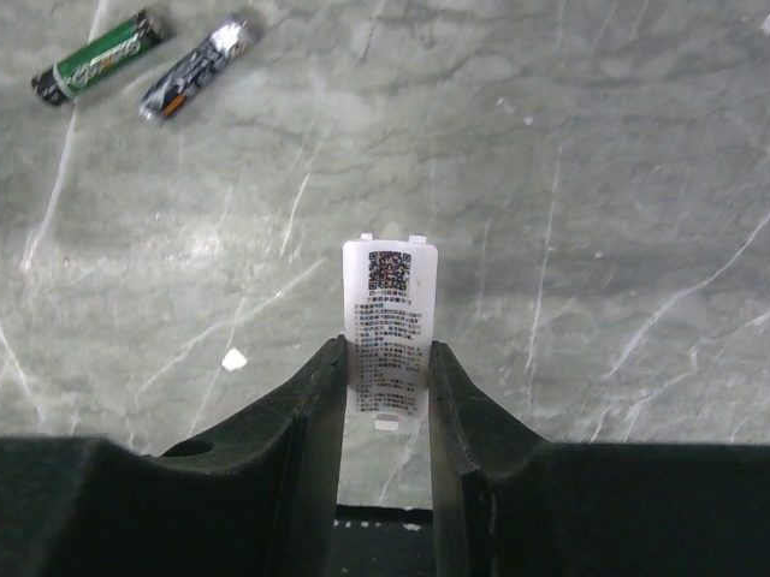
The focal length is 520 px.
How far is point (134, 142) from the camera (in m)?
0.171
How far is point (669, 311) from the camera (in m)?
0.202
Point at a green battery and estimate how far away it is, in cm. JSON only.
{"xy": [141, 33], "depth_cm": 15.1}
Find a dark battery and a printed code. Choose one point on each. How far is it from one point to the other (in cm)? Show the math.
Dark battery: pixel (234, 39), depth ≈ 15.4 cm
Printed code: pixel (389, 263), depth ≈ 13.2 cm
Gap across the image ≈ 8.3 cm
Depth gap = 15.4 − 13.2 = 2.2 cm
Total distance = √(gap across the image² + depth gap²) = √(8.3² + 2.2²) = 8.6 cm
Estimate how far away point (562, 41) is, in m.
0.163
